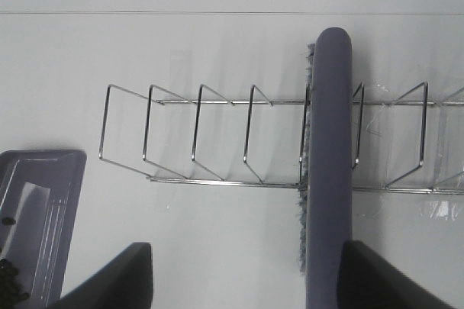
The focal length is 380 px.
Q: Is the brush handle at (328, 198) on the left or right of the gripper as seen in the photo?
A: right
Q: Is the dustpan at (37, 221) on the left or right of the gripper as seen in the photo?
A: left
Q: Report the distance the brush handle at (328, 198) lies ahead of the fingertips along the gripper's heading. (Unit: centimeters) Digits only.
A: 13.6
